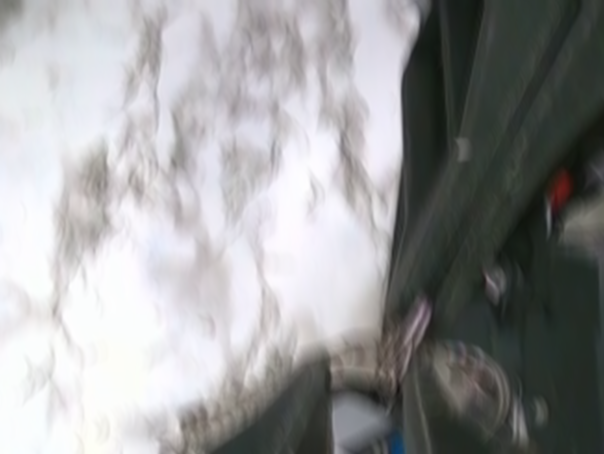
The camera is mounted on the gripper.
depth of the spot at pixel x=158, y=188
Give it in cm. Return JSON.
{"value_cm": 50.8}

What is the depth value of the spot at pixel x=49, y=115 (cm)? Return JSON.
{"value_cm": 52.6}

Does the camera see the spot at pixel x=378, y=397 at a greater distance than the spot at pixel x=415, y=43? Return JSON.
{"value": false}

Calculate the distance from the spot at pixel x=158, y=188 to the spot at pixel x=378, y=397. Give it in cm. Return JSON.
{"value_cm": 37.5}

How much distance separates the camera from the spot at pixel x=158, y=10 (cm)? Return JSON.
{"value_cm": 60.2}

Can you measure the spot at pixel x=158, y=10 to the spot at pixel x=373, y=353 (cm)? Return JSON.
{"value_cm": 50.4}

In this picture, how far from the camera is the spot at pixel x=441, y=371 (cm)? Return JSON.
{"value_cm": 15.5}

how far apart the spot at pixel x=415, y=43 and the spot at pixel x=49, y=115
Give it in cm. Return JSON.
{"value_cm": 39.2}

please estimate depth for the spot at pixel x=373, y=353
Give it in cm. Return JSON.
{"value_cm": 15.6}

